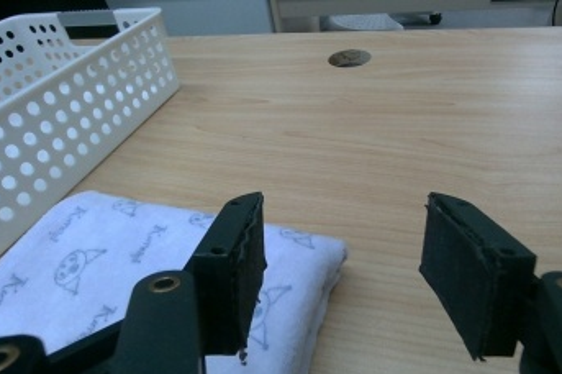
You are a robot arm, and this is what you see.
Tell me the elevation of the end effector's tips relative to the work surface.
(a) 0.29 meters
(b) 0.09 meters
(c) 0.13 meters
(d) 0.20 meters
b
